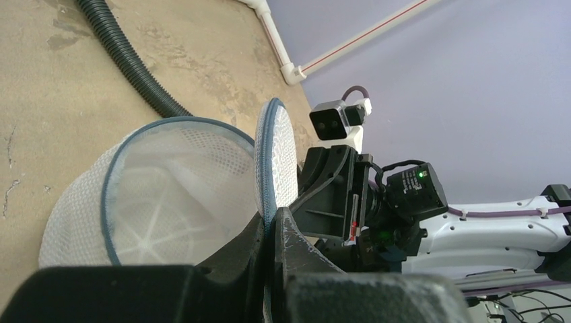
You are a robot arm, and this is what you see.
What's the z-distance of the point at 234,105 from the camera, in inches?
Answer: 19.5 in
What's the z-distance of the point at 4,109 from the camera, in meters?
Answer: 0.230 m
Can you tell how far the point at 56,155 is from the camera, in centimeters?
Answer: 24.9 cm
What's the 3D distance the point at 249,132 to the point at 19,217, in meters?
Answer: 0.332 m
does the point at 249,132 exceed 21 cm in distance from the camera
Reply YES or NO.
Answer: YES
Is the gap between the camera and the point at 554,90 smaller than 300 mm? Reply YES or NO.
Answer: NO
